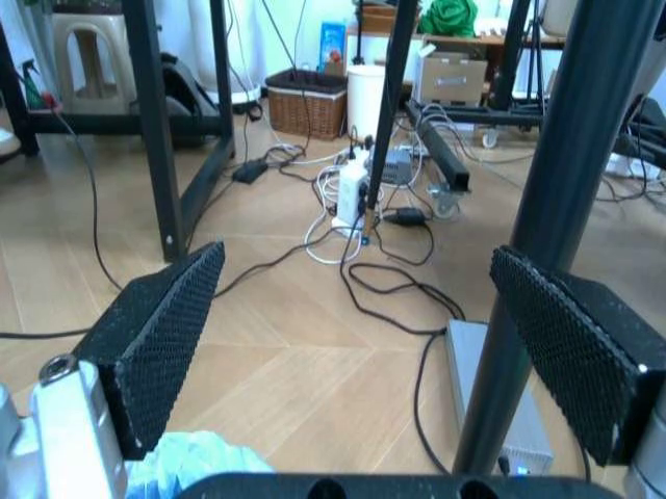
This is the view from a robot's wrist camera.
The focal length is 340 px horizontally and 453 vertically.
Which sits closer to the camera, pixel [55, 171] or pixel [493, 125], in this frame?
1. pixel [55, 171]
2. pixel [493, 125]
1.
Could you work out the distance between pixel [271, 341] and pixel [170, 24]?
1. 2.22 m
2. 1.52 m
1.
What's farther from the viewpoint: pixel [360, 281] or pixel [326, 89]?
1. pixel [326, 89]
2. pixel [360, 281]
1.
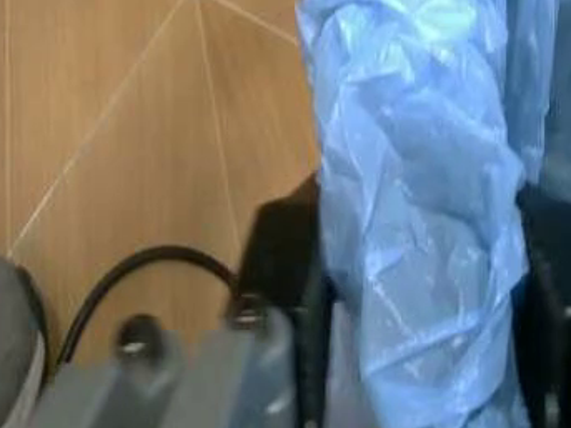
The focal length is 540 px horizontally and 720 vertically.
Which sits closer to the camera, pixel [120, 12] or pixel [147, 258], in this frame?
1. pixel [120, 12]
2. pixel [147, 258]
2.
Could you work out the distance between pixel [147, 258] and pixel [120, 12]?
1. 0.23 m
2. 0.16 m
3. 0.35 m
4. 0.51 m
2.
